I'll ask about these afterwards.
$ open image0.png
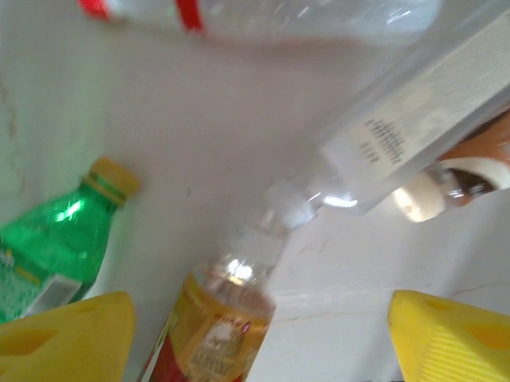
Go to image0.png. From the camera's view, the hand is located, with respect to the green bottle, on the right.
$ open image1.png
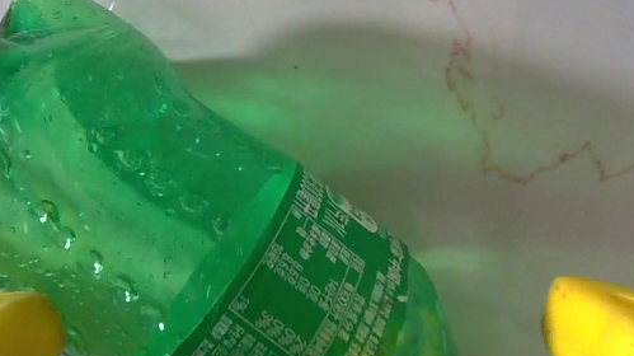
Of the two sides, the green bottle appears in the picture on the left.
